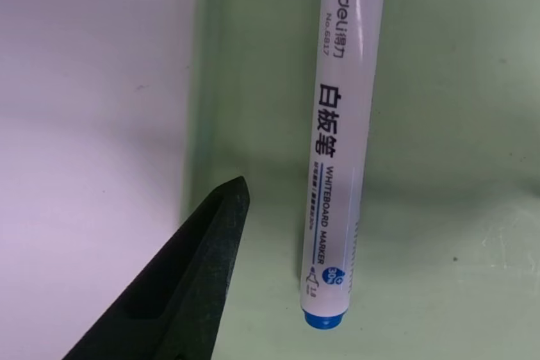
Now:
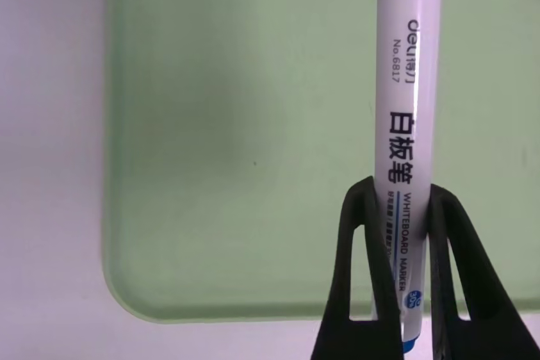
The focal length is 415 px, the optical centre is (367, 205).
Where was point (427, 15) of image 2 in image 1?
moved
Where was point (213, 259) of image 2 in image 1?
[337, 352]
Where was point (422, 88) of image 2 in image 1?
moved
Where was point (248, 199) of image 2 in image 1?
[417, 279]
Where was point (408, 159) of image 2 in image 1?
moved
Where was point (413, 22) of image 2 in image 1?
moved
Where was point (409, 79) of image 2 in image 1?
moved
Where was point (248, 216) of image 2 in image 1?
[408, 304]
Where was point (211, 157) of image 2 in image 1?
[370, 199]
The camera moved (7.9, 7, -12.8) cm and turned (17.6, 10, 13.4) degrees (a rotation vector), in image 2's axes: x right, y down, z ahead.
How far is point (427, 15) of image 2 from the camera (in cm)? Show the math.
In image 1: it moved, so can't triangulate
Depth by eye: about 8.6 cm
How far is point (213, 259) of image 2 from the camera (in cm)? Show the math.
In image 1: (337, 352)
Lens distortion: small
Corrected for the turn = (337, 352) rotated by (-17.6, -10, -13.4) degrees = (310, 537)
Disparity in y = 537 - 259 = 278 px
Pixels from centre = 537 - 205 = 332 px
Depth = (focal length * move down - pixels from centre * move ahead) / disparity = (415 * 7 - 332 * (-12.8)) / 278 = (2905 - (-4249.6)) / 278 = 7154.6 / 278 = 25.7 cm
